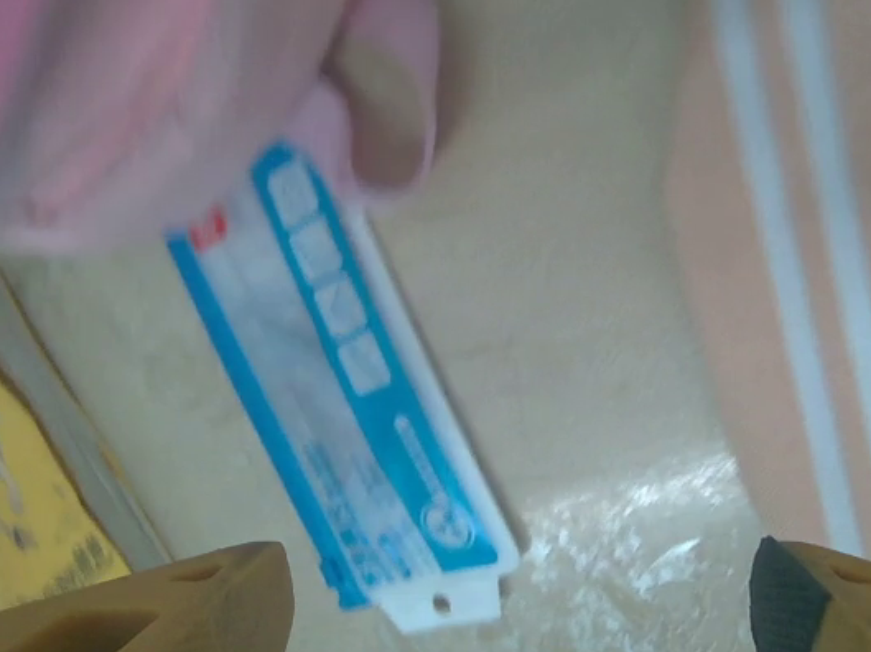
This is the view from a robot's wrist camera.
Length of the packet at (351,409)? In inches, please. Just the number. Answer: 6.8
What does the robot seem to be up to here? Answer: Handling items on a table
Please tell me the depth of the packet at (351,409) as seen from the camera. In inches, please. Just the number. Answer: 8.8
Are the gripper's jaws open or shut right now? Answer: Open
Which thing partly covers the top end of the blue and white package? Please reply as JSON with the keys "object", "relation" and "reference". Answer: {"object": "pink item", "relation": "on", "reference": "blue and white package"}
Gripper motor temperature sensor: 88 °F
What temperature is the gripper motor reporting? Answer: The gripper motor is reporting 88 °F.
